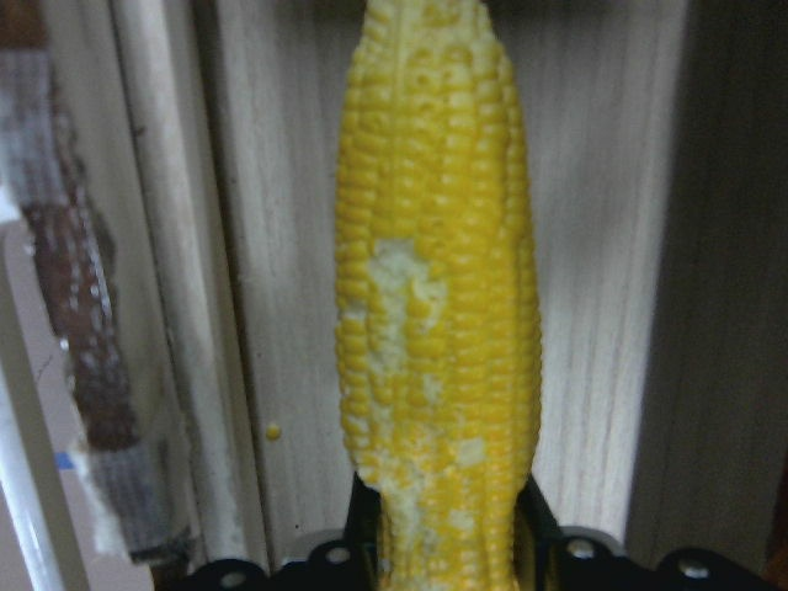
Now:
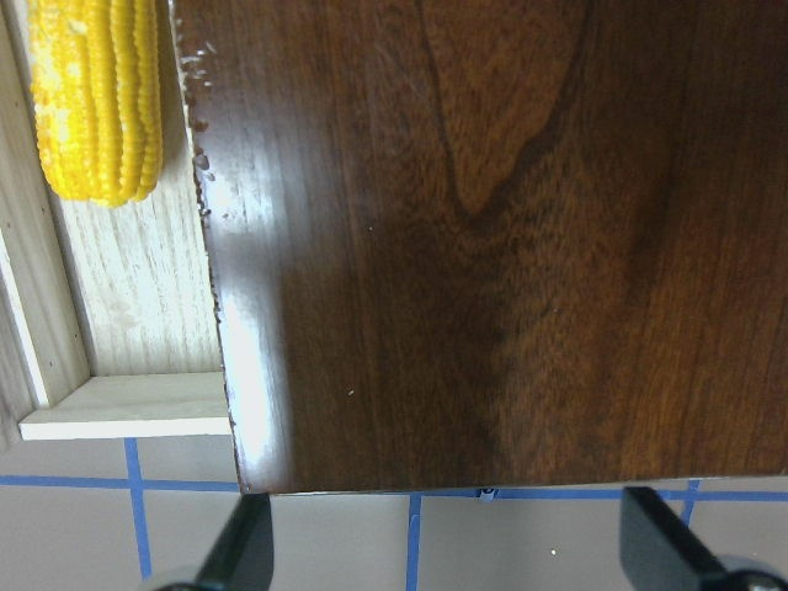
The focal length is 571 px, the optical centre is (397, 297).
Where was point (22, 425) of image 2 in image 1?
out of view
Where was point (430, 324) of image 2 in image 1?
out of view
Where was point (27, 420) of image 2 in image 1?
out of view
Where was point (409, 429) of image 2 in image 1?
out of view
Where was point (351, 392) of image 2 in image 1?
out of view
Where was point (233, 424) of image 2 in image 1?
out of view
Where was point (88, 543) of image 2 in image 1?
out of view
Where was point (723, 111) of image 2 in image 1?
out of view
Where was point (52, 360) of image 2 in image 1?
out of view
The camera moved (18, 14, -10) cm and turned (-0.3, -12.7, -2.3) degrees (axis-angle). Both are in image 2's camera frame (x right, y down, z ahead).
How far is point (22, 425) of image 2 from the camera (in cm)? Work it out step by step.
In image 1: out of view, so can't triangulate
Depth by eye ≈ 27.6 cm
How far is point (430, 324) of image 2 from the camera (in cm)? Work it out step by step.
In image 1: out of view, so can't triangulate
Depth by eye ≈ 22.7 cm
